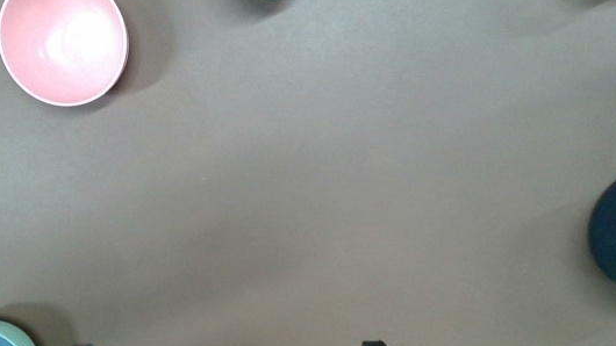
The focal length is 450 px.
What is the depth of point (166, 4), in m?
0.49
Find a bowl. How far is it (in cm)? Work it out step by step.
Pixel: (63, 40)
Edge pixels: (5, 66), (118, 9)
Size in the image = √((118 − 5)² + (66 − 9)²) = 127 px
True size ≈ 13.4 cm
Distance from the camera = focal length × true size / size in the image = 450 × 13.4 / 127 = 47.5 cm
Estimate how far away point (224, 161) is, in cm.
52.7
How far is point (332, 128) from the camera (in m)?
0.51
